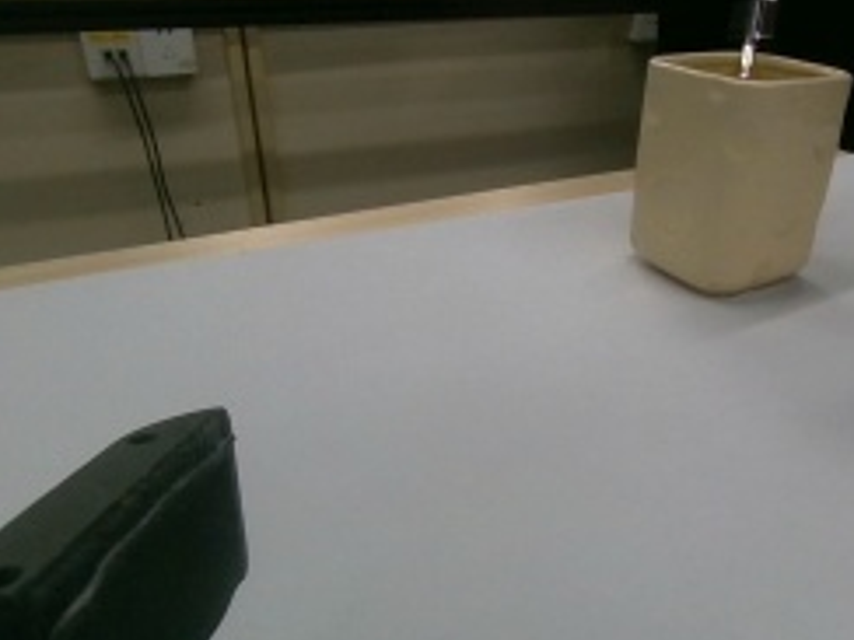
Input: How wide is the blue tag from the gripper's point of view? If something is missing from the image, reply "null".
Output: null
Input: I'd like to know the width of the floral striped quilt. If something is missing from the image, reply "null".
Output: null
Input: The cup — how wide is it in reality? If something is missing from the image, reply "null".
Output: Somewhere near 9.8 centimeters.
